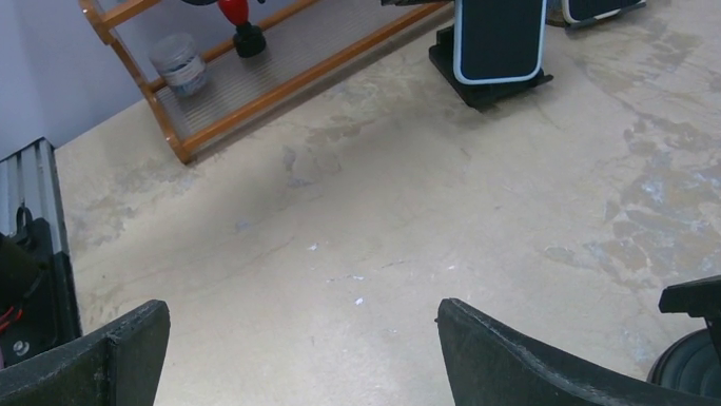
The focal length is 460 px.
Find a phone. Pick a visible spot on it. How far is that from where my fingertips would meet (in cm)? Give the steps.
Where the fingertips would meet: at (302, 307), depth ≈ 15.0 cm
Phone: at (499, 25), depth ≈ 38.8 cm
Ahead = object depth − fingertip depth = 38.8 − 15.0 = 23.8 cm
Right of the fingertips ≈ 16.5 cm
Down from the fingertips ≈ -21.6 cm
Distance = √(ahead² + right² + down²) = √(23.8² + 16.5² + (-21.6)²) = 36.1 cm
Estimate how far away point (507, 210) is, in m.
0.367
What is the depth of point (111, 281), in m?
0.458
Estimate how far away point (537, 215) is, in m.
0.356
